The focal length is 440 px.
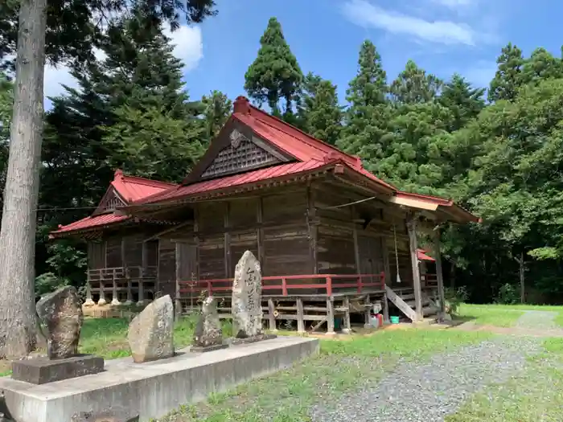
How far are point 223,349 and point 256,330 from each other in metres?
1.03

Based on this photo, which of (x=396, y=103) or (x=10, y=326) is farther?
(x=396, y=103)

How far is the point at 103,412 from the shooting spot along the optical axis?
4.38 meters

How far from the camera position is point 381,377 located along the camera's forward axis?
6.57m

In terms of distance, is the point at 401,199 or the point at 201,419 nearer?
the point at 201,419

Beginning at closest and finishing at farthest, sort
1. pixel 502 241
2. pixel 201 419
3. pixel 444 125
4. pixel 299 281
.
pixel 201 419, pixel 299 281, pixel 502 241, pixel 444 125

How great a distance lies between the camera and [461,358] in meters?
7.77

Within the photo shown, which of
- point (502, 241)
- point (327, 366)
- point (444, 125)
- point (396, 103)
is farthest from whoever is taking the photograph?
point (396, 103)

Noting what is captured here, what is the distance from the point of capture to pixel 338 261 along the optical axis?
1305cm

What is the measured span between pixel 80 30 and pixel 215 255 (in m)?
8.03

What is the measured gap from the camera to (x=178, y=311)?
45.1 ft

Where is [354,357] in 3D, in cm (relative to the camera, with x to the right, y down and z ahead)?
(135, 272, 813)

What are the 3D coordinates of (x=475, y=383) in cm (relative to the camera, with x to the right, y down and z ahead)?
(269, 238, 607)

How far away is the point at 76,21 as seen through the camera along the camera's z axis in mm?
13055

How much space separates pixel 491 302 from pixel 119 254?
23.2 m

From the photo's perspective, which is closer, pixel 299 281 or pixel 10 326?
pixel 10 326

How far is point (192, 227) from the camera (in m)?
15.0

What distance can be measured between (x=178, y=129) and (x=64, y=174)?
7369mm

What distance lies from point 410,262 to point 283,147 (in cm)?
861

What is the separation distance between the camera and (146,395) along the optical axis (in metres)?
5.07

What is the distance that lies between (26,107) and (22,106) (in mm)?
70

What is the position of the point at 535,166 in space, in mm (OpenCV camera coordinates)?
(13930, -2428, 24062)

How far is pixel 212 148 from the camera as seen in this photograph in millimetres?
14484
